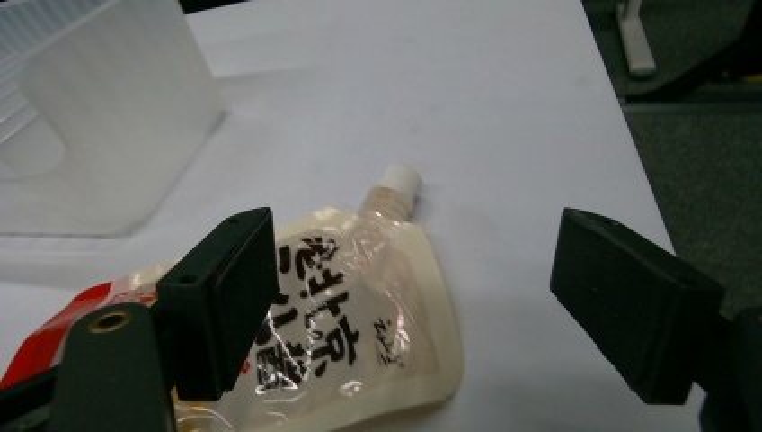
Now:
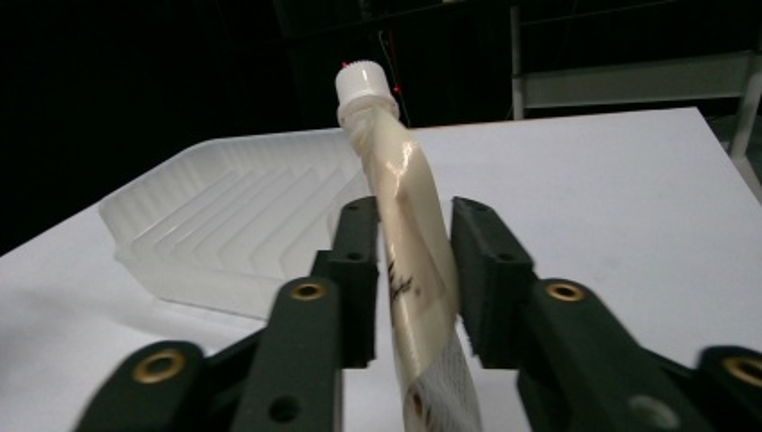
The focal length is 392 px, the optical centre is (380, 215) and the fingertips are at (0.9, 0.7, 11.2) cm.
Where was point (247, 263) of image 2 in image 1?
[1, 166]
